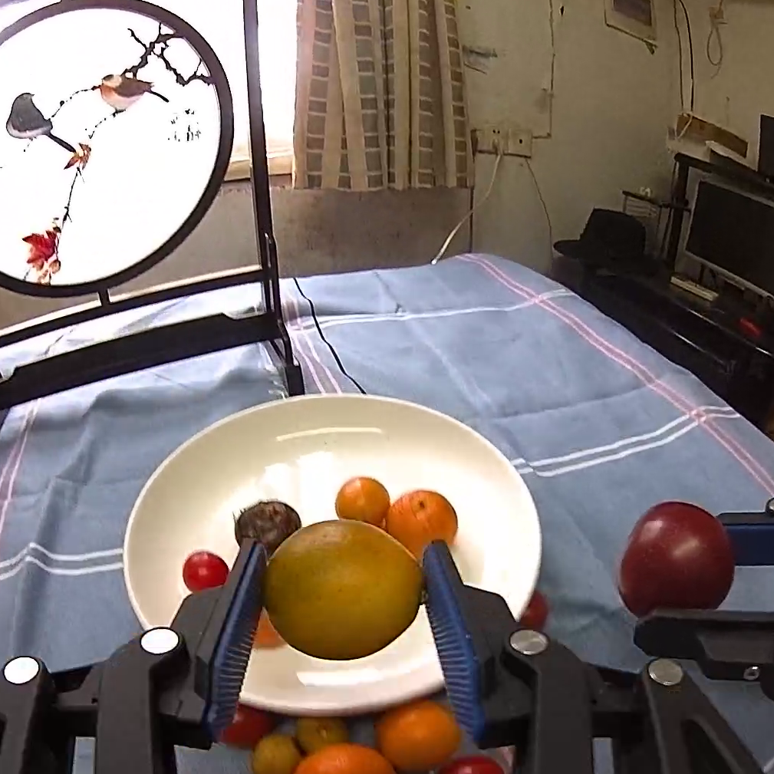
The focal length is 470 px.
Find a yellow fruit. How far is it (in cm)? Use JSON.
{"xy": [342, 587], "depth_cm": 10.4}
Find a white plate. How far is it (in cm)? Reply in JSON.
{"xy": [295, 449], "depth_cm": 36.5}
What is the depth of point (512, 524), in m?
0.279
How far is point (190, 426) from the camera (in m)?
0.420
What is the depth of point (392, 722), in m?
0.182
